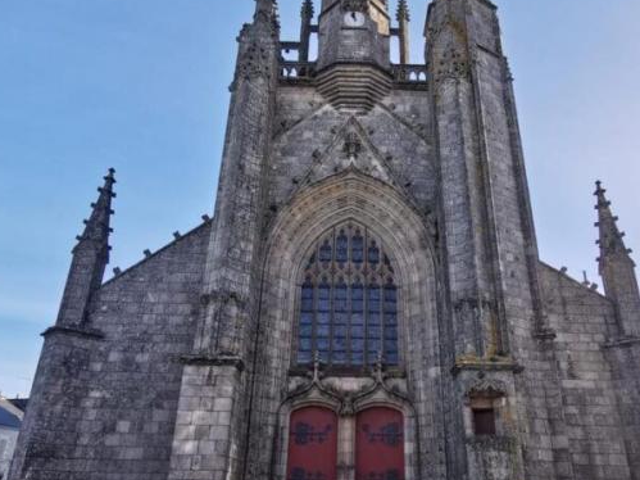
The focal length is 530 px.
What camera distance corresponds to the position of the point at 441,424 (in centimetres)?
1034

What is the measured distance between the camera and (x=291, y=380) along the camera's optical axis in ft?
37.1

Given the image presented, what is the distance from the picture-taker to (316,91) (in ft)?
48.4

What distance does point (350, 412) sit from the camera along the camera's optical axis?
1092cm

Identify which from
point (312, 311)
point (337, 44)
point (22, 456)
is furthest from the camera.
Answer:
point (337, 44)

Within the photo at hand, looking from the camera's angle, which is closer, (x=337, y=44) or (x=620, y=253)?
(x=620, y=253)

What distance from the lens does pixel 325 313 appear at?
1212 centimetres

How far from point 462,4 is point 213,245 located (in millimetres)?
9469

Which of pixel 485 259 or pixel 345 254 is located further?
pixel 345 254

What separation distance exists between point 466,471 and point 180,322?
6.43 m

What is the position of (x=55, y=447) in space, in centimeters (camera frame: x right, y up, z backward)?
(-486, -381, -1011)

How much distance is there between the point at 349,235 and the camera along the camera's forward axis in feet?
42.9

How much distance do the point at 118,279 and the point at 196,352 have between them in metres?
3.34

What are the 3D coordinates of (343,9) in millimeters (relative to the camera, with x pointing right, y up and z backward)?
(739, 7268, -16435)

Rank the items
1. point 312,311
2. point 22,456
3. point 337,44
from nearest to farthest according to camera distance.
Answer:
point 22,456, point 312,311, point 337,44

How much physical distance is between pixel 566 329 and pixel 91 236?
10596mm

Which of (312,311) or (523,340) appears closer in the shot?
(523,340)

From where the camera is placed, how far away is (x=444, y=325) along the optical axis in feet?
36.0

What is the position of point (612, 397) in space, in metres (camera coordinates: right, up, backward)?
(5.86, -3.14, -10.30)

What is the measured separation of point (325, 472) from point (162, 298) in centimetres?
503

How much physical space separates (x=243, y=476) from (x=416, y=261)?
5795 millimetres

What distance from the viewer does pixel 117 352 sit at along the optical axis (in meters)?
11.2

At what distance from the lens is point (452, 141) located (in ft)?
39.5
